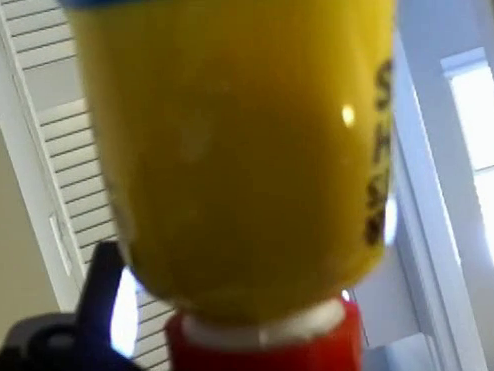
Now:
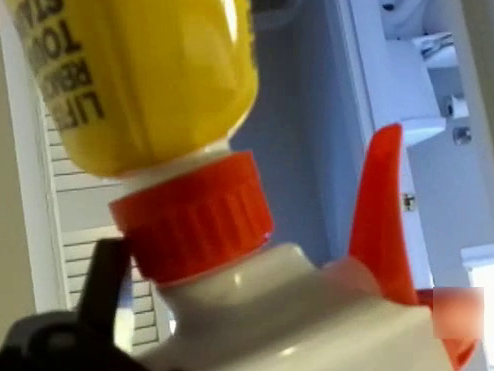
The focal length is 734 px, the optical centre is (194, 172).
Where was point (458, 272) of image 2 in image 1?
[438, 82]
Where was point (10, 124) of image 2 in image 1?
out of view
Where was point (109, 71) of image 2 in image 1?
moved
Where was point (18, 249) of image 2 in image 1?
out of view
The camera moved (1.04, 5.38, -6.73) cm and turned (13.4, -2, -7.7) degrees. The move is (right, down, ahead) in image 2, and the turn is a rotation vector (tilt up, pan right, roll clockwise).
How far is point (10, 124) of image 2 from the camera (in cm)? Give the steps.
Match in image 1: out of view, so can't triangulate
Depth by eye ~ 125.5 cm
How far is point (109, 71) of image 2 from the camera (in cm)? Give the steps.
Match in image 1: it moved, so can't triangulate
Depth by eye ~ 15.2 cm
